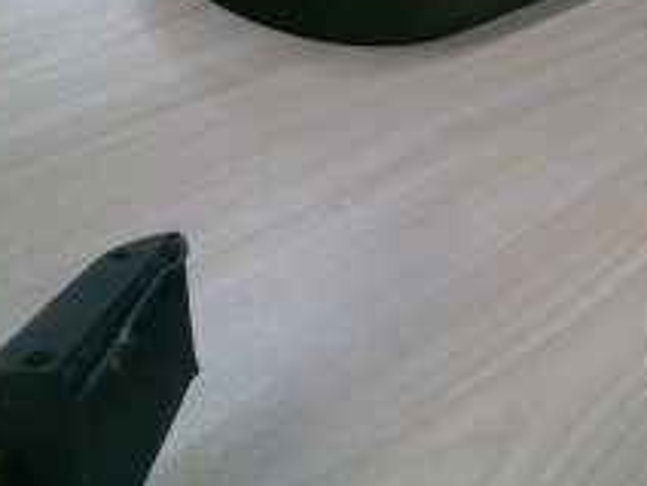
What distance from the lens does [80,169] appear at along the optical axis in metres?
0.17

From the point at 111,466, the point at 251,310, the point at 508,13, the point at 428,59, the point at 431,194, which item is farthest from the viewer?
the point at 508,13

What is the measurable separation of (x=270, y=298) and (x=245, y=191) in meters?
0.03

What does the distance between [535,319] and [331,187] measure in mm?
65

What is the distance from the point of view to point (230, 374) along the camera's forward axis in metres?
0.15

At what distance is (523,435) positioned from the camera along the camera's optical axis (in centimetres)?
15.6

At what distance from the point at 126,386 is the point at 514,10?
8.24 inches

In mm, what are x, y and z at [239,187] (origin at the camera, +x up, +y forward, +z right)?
(14, 175, -22)

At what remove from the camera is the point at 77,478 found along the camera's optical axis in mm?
68

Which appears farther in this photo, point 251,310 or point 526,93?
point 526,93

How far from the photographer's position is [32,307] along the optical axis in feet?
0.49

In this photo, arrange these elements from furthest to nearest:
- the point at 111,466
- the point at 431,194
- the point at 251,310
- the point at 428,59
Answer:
the point at 428,59 → the point at 431,194 → the point at 251,310 → the point at 111,466

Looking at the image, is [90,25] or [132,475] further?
[90,25]

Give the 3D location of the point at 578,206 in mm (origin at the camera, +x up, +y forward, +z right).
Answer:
(11, 196, 77)

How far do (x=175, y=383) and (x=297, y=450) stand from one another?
0.191 feet

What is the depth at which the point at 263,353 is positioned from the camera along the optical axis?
15.4 centimetres

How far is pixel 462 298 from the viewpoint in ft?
0.56

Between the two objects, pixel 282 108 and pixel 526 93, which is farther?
pixel 526 93

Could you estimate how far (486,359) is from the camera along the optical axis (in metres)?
0.16

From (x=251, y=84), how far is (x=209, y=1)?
0.04 m

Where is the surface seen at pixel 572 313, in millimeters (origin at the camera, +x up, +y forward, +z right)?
(-19, 176, 68)

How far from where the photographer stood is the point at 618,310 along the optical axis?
18.0 centimetres

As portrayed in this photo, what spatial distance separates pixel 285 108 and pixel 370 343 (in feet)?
0.24
